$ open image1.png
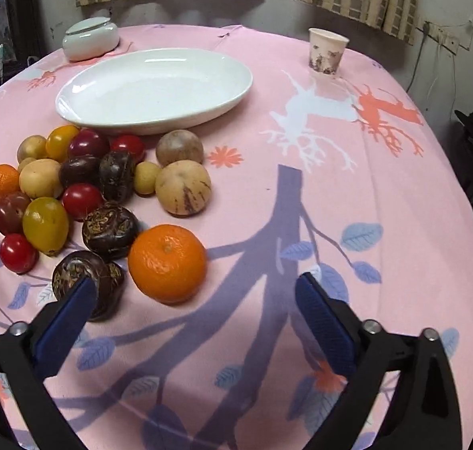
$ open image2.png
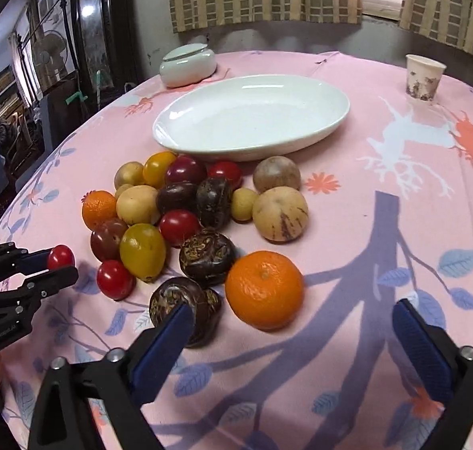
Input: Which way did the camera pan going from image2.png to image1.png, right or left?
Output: right
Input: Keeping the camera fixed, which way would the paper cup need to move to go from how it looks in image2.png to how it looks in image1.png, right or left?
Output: left
